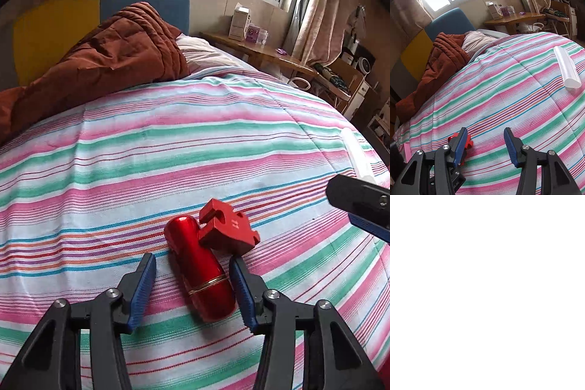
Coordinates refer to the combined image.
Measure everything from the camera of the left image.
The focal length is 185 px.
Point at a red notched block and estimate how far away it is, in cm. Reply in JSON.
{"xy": [228, 228], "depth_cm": 10.8}
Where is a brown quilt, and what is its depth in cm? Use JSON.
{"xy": [97, 66], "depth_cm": 18.3}
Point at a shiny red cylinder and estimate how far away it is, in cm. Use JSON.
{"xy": [199, 267], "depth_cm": 10.3}
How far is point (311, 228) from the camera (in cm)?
15.2
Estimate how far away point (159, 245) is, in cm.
13.0
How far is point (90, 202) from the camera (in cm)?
13.8
